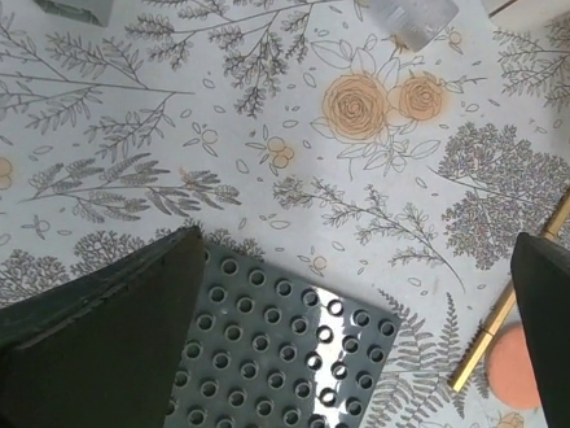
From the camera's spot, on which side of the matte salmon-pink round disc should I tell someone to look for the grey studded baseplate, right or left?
left
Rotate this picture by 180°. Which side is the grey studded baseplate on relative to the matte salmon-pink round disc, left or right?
right
